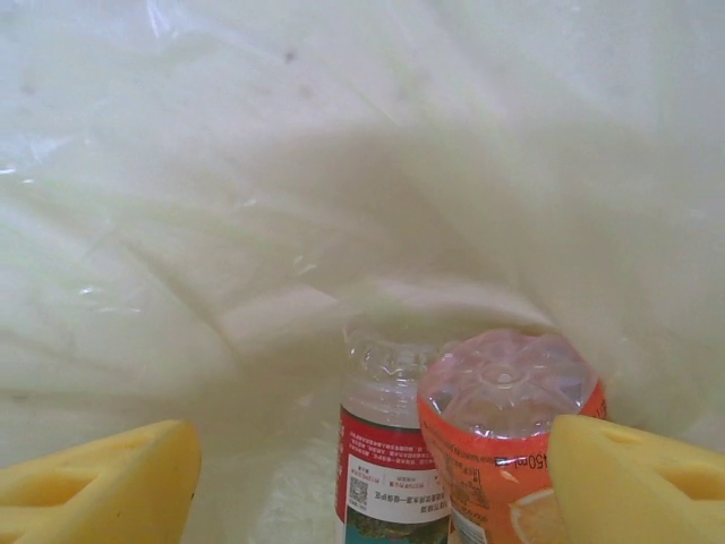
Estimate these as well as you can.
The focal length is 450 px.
(1) To approach the red-labelled bottle at (385, 453) from the side away from the orange-labelled bottle at (510, 419), do I come in from the right or left, in the camera view?
Solution: Left.
(2) Camera's view: is rightward or leftward the way to push the red-labelled bottle at (385, 453) so it ends up touching the orange-labelled bottle at (510, 419)?
Solution: Rightward.
